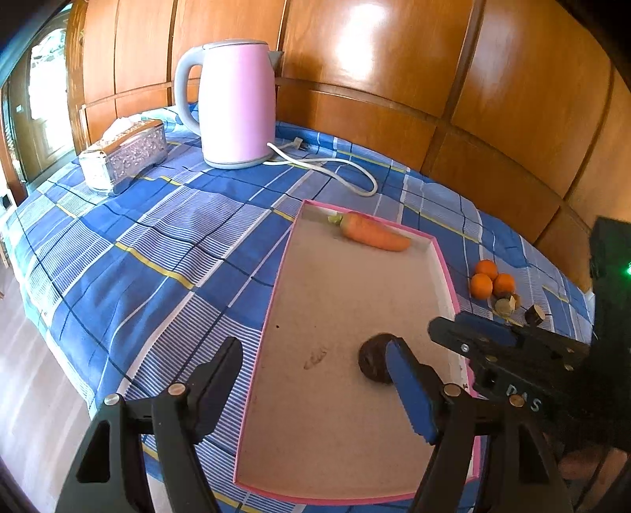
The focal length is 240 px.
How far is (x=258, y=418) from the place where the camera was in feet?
0.500

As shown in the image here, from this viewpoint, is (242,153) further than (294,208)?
Yes

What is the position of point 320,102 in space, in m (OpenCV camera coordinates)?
(0.016, -0.385, 0.442)

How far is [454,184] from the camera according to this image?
0.466 metres

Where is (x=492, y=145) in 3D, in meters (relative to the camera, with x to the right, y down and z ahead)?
(0.389, -0.281, 0.360)

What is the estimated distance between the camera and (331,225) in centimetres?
30.7

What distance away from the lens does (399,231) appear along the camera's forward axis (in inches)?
12.15

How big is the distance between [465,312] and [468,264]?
21.0cm

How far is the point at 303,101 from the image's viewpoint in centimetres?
44.9

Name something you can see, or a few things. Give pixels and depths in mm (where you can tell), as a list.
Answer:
- dark round fruit (373, 361): 180 mm
- silver tissue box (126, 154): 301 mm
- carrot (375, 234): 290 mm
- shallow pink-rimmed tray (275, 292): 202 mm
- loose white cord (347, 185)
- pink kettle (236, 106): 314 mm

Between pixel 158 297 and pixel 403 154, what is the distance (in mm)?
529

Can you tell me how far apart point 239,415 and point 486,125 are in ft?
2.045

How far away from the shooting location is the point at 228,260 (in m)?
0.252

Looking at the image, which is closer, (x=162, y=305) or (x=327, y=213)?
(x=162, y=305)

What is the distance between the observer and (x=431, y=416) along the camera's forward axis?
62 millimetres

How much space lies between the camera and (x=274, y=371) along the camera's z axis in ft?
0.591

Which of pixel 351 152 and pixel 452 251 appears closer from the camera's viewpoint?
pixel 452 251

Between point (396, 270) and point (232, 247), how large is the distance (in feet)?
0.645
